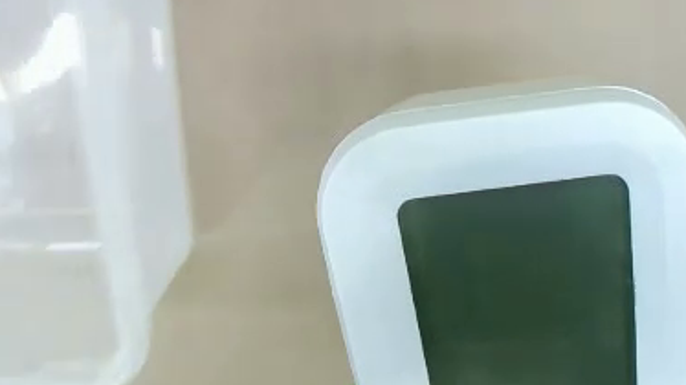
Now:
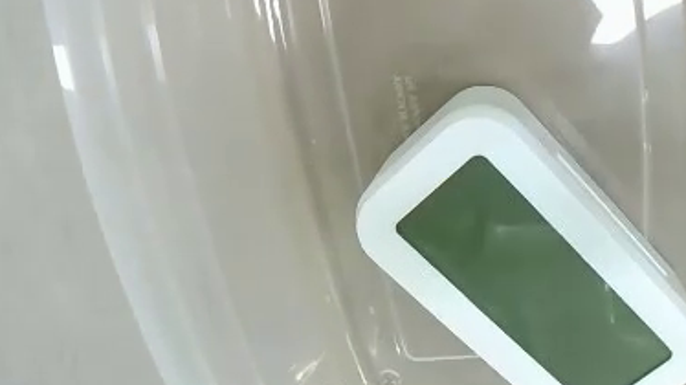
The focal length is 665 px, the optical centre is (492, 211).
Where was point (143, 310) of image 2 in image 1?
out of view
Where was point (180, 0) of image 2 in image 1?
out of view
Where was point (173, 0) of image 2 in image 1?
out of view
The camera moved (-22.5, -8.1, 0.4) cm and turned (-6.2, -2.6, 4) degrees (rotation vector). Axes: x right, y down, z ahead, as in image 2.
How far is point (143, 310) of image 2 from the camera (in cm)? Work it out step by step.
Same point in image 1: out of view, so can't triangulate
Estimated depth ≈ 17.5 cm
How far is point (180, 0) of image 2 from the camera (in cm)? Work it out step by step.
Same point in image 1: out of view, so can't triangulate
Estimated depth ≈ 19.1 cm
